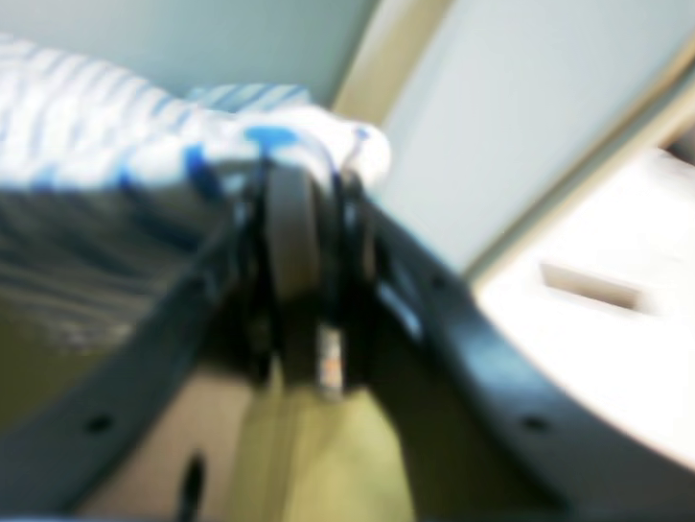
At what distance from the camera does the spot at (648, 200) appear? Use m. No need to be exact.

I'd say 1.12 m.

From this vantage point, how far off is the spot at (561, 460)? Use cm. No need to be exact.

Estimated at 5 cm.

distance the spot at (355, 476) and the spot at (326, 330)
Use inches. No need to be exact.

It comes to 16 in.

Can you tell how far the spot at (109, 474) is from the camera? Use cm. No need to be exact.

Around 5 cm.

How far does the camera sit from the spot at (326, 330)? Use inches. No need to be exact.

4 in.

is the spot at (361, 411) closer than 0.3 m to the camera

no

